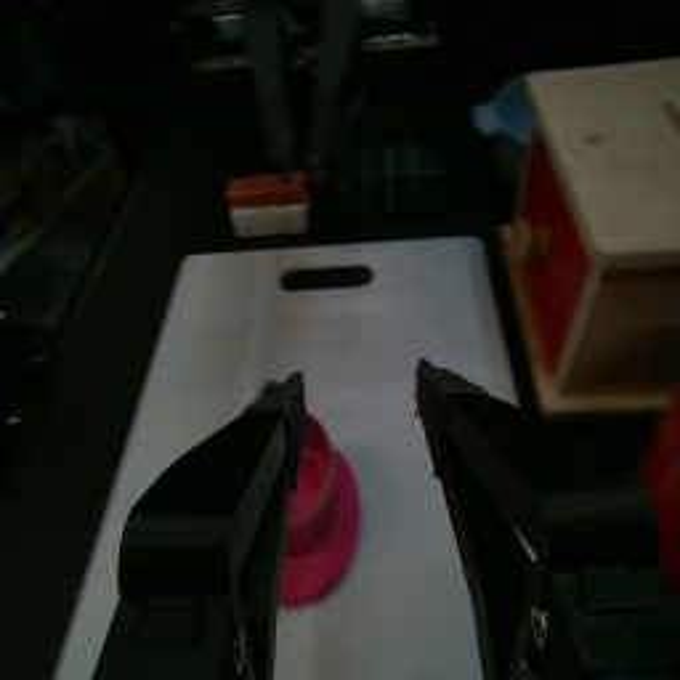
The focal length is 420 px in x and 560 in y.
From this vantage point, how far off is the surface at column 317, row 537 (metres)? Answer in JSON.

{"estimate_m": 0.228}

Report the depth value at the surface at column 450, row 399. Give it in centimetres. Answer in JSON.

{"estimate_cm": 11.3}

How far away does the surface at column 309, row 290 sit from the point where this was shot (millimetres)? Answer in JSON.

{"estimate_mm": 353}

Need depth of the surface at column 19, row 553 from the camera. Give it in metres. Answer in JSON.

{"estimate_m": 0.258}

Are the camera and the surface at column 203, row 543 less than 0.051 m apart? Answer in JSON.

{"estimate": false}

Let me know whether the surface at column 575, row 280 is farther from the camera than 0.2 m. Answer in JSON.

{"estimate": true}

